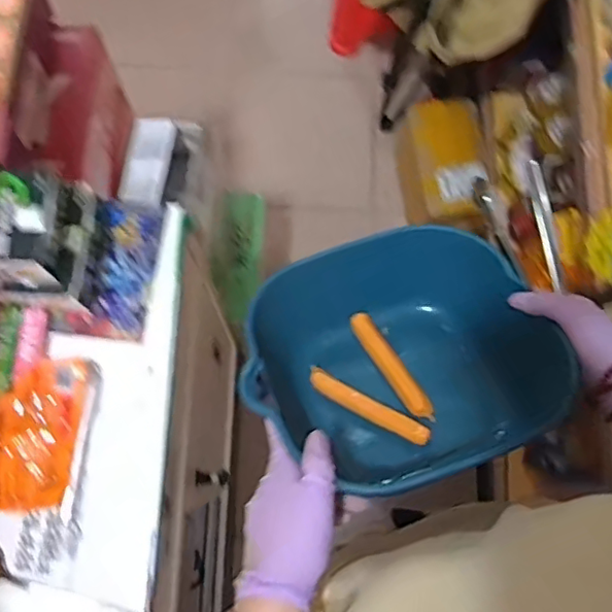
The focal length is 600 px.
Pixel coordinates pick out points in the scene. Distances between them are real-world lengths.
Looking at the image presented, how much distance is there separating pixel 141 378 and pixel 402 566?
1.014 ft

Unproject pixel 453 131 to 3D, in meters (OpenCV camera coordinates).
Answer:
(0.333, -0.393, 1.358)

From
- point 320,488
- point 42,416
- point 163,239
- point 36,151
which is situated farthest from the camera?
point 36,151

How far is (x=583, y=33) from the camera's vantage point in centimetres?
103.0

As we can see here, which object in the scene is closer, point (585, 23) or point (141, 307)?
point (141, 307)

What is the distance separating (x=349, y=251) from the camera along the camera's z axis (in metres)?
0.604

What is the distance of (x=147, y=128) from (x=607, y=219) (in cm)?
70.8

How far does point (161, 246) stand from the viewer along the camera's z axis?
0.606m

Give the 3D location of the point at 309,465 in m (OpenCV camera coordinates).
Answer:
(0.003, 0.115, 0.435)

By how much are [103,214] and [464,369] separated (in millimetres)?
397

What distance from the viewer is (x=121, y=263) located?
1.972ft

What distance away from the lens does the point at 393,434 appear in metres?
0.563

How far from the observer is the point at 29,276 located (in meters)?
0.538

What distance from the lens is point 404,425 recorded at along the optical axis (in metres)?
0.550

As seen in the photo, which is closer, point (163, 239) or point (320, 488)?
point (320, 488)

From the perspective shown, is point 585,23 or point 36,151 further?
point 585,23

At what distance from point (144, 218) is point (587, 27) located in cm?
85.3

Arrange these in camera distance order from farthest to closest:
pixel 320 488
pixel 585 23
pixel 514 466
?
1. pixel 514 466
2. pixel 585 23
3. pixel 320 488

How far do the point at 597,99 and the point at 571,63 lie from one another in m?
0.104

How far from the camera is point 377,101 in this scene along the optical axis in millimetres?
1623

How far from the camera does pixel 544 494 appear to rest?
51.46 inches

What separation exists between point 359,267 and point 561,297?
194mm

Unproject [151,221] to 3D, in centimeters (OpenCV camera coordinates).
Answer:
(-15.6, -8.6, 61.2)
